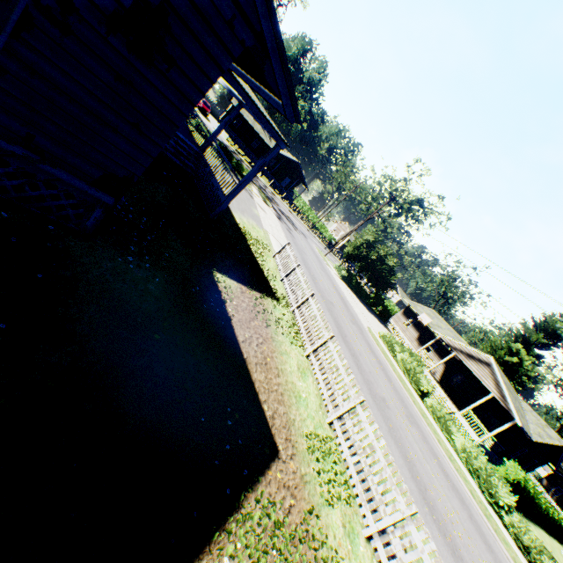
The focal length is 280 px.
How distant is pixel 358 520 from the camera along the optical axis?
616 centimetres

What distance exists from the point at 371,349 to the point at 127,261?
1833 cm

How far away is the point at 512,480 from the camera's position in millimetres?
22031

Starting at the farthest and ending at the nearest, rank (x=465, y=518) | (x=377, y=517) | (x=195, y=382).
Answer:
1. (x=465, y=518)
2. (x=377, y=517)
3. (x=195, y=382)

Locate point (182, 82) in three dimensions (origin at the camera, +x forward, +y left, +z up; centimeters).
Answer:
(445, 156, 315)

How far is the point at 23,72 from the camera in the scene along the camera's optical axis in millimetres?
3703

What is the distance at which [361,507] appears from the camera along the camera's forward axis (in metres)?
6.42

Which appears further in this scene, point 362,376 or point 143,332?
point 362,376

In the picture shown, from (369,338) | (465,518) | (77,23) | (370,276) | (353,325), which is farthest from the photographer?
(370,276)

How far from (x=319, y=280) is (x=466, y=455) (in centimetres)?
1499

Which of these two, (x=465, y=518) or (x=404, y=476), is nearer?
(x=404, y=476)

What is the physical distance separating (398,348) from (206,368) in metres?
23.6

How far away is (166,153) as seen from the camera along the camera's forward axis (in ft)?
42.2

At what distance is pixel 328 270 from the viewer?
3231cm

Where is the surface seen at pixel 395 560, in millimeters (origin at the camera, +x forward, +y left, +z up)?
(5445, -2204, -5403)

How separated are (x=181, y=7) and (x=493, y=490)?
80.0 feet

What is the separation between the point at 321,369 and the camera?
10.1 metres

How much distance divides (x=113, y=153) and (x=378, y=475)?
850 cm

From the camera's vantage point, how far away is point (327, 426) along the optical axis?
25.9ft

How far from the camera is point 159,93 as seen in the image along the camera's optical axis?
175 inches

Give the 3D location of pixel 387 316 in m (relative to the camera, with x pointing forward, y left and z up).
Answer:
(44.34, -16.70, -5.47)

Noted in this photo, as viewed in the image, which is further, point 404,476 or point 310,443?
point 404,476

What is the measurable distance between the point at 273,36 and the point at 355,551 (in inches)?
355
